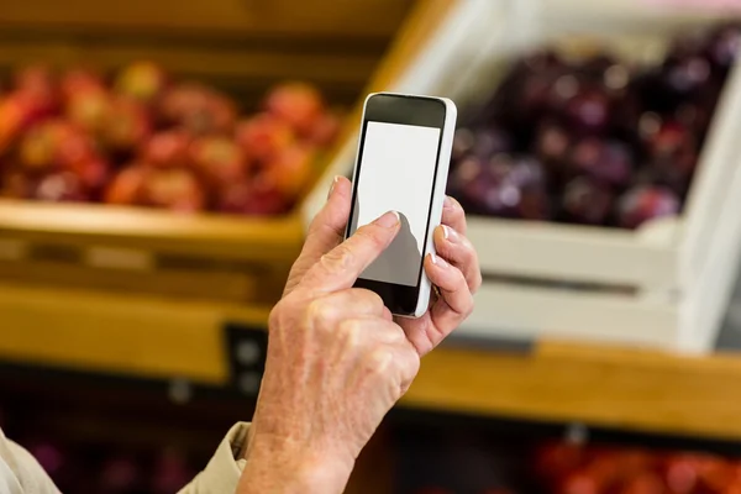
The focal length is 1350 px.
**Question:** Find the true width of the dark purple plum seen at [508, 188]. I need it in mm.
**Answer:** 51 millimeters

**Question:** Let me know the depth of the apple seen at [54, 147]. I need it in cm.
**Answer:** 137 centimeters

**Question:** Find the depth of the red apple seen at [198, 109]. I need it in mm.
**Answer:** 1435 millimeters

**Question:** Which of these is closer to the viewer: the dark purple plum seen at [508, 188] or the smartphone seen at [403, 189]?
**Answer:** The smartphone

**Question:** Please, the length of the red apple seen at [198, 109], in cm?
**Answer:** 8 centimeters

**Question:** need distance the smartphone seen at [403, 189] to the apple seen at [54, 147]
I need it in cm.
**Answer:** 80 centimeters

